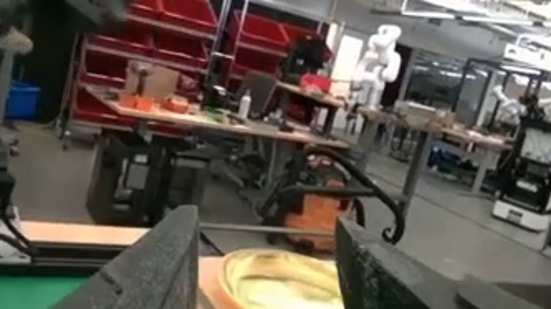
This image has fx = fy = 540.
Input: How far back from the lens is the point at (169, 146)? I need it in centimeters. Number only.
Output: 310.0
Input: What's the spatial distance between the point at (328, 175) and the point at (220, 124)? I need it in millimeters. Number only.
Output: 759
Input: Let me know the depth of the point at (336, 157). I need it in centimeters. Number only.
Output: 343.4
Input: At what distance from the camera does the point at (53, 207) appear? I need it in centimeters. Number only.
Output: 286.8
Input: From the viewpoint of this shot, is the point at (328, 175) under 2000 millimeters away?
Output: No
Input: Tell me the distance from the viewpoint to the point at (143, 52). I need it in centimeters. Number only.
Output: 400.3
